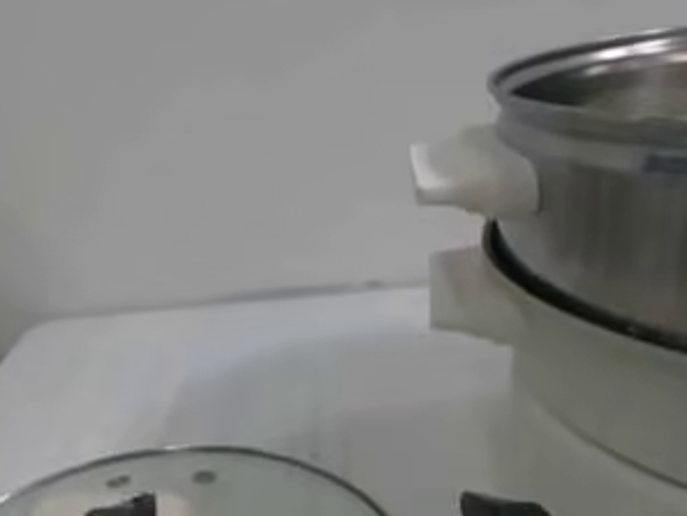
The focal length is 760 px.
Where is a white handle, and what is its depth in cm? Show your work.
Pixel: (473, 174)
Endpoints: (412, 171), (533, 171)
Apparent span = 533 - 412 = 121 px
Actual span ≈ 5.0 cm
Depth = focal length · actual span / apparent span = 760 · 5.0 / 121 = 31.4 cm
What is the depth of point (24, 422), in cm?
55.3
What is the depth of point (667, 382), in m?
0.253
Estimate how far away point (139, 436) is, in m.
0.517
